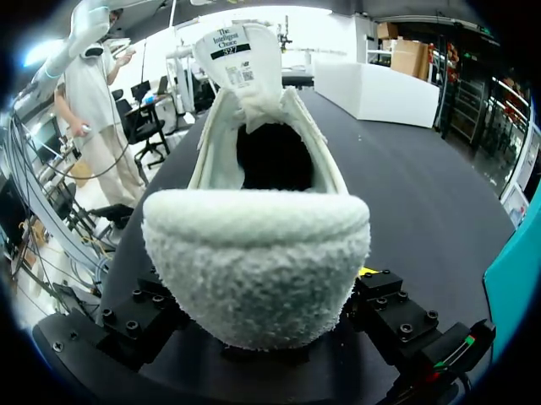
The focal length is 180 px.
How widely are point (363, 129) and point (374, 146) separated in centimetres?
7.7

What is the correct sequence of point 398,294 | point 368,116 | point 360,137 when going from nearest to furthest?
1. point 398,294
2. point 360,137
3. point 368,116

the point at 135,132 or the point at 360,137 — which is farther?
the point at 135,132

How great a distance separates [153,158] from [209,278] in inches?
95.70

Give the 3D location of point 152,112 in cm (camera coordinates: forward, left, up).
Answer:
(141.0, 123.6, 89.9)

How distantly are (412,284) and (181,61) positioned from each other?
2.248 meters

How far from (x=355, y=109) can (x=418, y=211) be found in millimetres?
308

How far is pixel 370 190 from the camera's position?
18.4 centimetres

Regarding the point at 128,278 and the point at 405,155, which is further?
the point at 405,155

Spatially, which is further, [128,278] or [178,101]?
[178,101]

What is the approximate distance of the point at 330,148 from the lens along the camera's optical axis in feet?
0.834

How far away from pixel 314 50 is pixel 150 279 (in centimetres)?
438.5

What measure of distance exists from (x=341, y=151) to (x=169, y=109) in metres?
2.517

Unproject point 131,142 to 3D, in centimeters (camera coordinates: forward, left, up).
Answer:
(163.4, 172.4, 69.8)

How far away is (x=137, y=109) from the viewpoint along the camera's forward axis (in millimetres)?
1297

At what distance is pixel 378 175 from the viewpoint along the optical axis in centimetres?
20.3

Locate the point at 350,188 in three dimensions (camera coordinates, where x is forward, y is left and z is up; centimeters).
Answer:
(18.8, -9.0, 1.1)

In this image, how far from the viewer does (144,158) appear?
6.287 feet

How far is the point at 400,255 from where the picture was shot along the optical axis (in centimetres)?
12.2

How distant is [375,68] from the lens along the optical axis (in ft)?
0.864

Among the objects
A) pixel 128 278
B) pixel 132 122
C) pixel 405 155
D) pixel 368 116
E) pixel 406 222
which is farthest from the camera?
pixel 132 122

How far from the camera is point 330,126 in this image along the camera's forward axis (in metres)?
0.323

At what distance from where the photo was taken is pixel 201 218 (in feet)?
0.123
